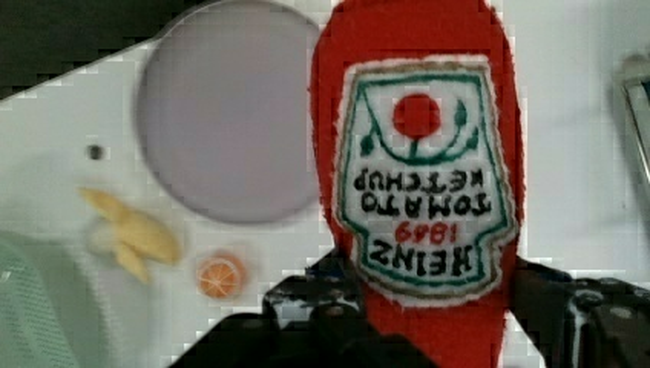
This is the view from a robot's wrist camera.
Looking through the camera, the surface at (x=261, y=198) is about 492mm away.
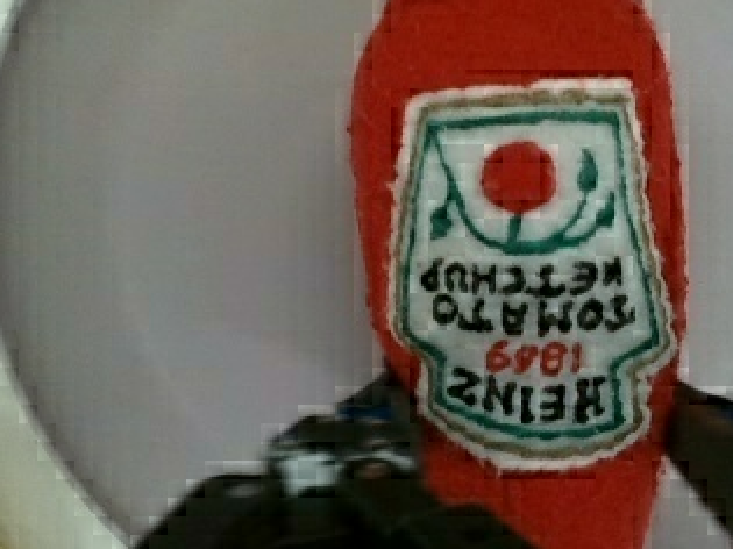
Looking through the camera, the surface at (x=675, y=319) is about 140mm away.
